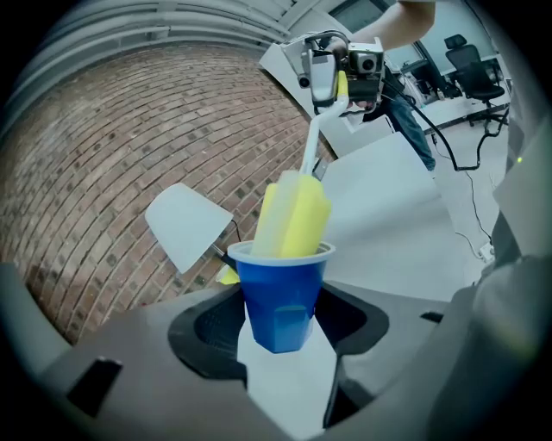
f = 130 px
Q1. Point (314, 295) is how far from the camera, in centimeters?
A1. It's roughly 7.0 cm from the lens.

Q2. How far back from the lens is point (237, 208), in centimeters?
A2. 56.1 cm or so.

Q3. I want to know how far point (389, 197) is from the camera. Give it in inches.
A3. Depth: 10.4 in.

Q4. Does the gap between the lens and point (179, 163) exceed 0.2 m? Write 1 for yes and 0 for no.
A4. 1

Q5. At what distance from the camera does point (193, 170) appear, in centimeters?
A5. It's roughly 46.7 cm from the lens.

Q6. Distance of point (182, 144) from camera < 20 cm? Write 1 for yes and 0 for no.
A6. 0

